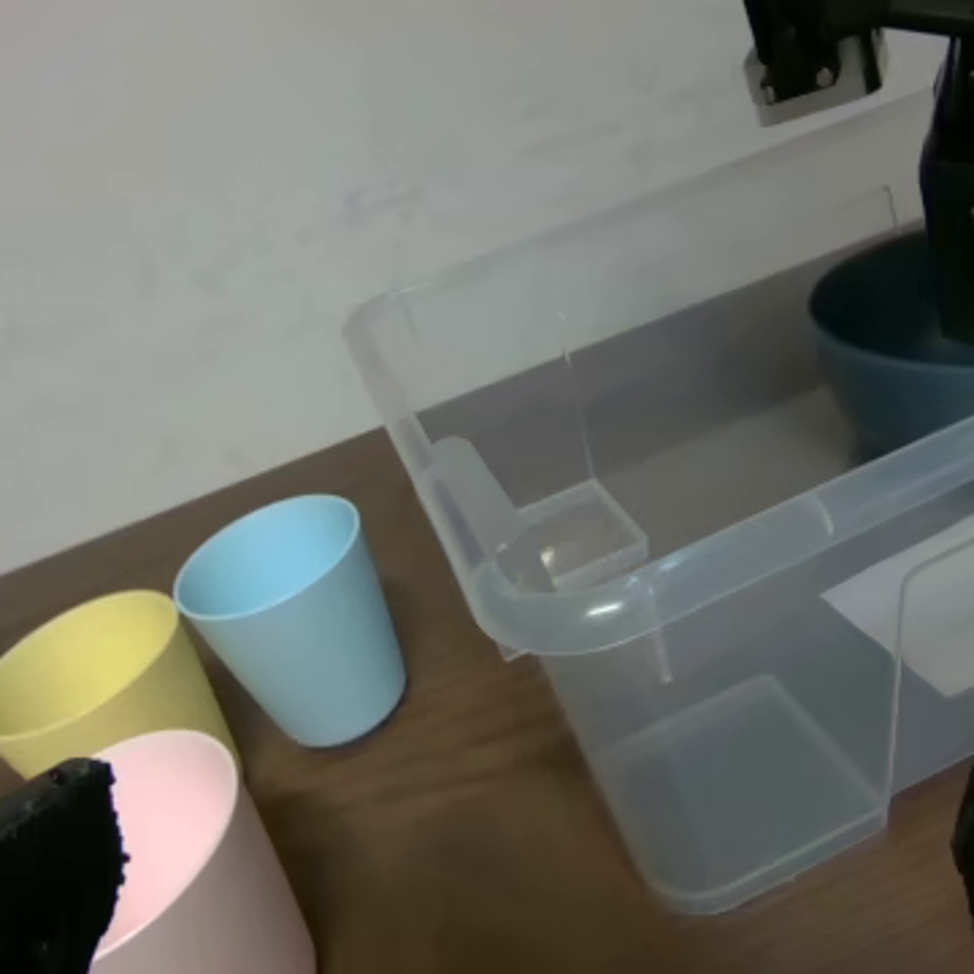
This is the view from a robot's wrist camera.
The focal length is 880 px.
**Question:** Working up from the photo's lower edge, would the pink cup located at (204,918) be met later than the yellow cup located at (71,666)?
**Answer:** no

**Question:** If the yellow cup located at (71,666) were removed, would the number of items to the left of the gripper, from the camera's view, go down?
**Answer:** yes

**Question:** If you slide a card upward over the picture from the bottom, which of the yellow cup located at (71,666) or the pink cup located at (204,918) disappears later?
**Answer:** the yellow cup

